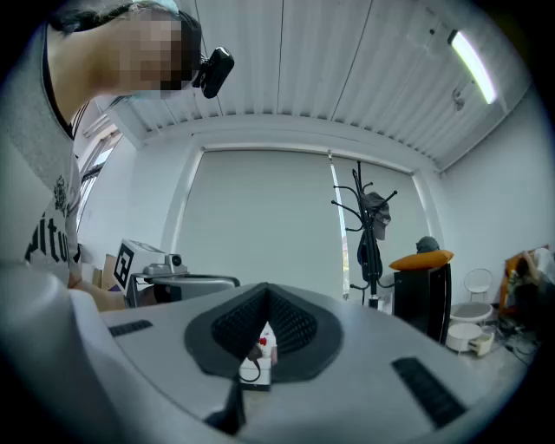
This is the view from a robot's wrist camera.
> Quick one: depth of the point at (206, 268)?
About 110.7 centimeters.
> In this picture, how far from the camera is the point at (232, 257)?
Roughly 115.8 centimeters from the viewpoint.
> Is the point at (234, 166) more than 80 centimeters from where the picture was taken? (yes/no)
Yes
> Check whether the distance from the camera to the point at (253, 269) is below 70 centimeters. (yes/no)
No
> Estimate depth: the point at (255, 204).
133.9 centimeters or so.
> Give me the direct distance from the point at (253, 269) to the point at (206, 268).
Straight line: 44.0 centimeters.
